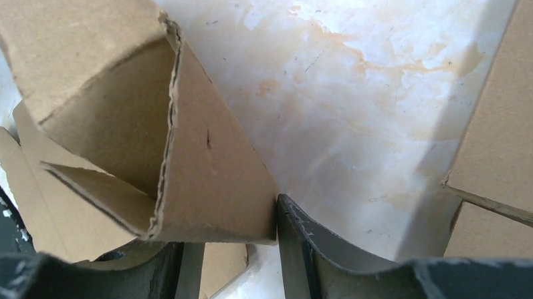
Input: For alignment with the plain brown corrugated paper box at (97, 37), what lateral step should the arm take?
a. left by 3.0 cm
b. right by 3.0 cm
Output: a. left by 3.0 cm
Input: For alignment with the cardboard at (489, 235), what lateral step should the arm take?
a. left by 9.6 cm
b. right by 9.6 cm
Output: b. right by 9.6 cm
